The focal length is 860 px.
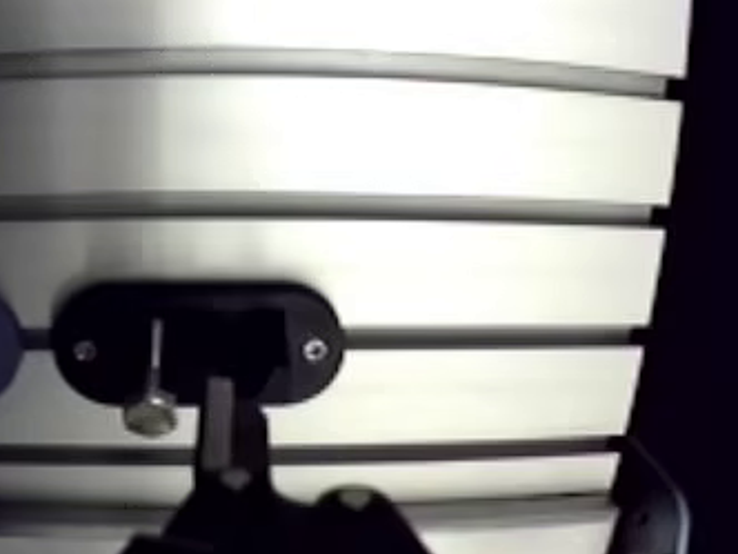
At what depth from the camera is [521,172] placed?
0.997 ft

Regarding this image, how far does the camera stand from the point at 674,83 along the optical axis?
0.312 m

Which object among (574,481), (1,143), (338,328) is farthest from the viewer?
(574,481)

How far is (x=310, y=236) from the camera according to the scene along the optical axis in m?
0.299

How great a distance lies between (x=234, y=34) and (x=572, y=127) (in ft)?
0.407

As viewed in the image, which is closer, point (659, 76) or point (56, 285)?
point (56, 285)

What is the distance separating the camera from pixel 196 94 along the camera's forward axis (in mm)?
275

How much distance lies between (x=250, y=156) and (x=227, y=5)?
52mm

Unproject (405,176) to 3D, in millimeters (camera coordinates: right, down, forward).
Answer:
(13, -35, 297)

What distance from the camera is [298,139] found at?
0.939 feet

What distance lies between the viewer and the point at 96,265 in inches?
11.35

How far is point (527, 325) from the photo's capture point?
0.325 m

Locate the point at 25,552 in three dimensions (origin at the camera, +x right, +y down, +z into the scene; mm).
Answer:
(-138, 112, 313)

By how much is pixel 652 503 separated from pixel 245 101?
247 mm

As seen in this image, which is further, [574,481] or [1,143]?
[574,481]

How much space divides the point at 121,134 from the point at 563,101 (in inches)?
6.12

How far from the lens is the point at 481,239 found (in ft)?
1.017

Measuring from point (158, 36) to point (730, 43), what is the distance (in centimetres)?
127.0

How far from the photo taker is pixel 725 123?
1343 millimetres

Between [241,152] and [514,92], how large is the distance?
3.86 inches

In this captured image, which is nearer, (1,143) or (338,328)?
(1,143)

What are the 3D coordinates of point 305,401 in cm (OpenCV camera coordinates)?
(-2.3, 4.5, 30.5)

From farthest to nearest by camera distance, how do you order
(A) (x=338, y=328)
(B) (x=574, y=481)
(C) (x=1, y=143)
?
(B) (x=574, y=481), (A) (x=338, y=328), (C) (x=1, y=143)
